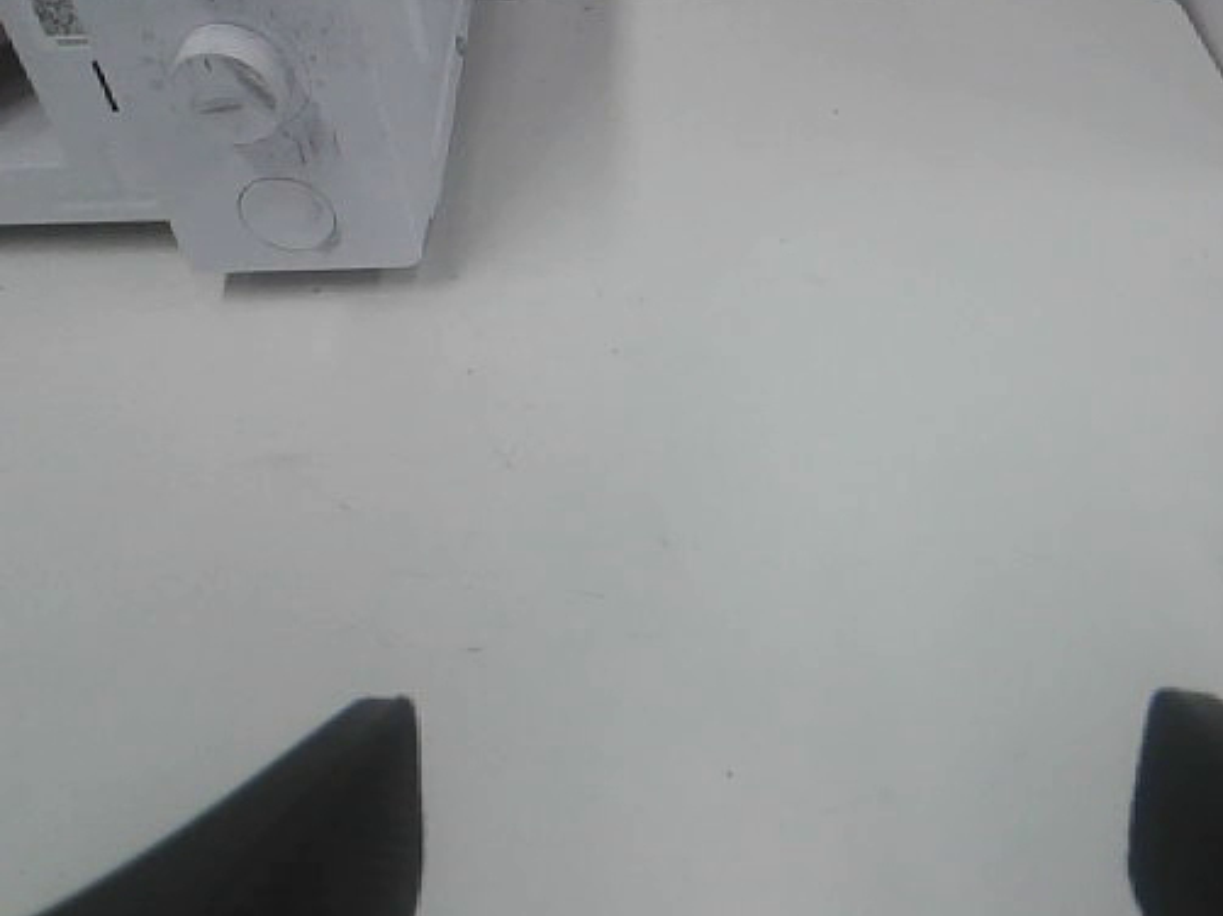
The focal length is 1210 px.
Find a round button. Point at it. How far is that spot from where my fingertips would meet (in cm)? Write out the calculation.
Where the fingertips would meet: pixel (779, 779), depth ≈ 12.0 cm
Round button: pixel (283, 213), depth ≈ 48.6 cm
Forward = object depth − fingertip depth = 48.6 − 12.0 = 36.6 cm
Right of the fingertips ≈ -19.6 cm
Down from the fingertips ≈ -13.1 cm
Total distance = √(forward² + right² + down²) = √(36.6² + (-19.6)² + (-13.1)²) = 43.5 cm
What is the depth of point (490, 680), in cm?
40.0
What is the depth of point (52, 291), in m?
0.52
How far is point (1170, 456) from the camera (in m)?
0.47
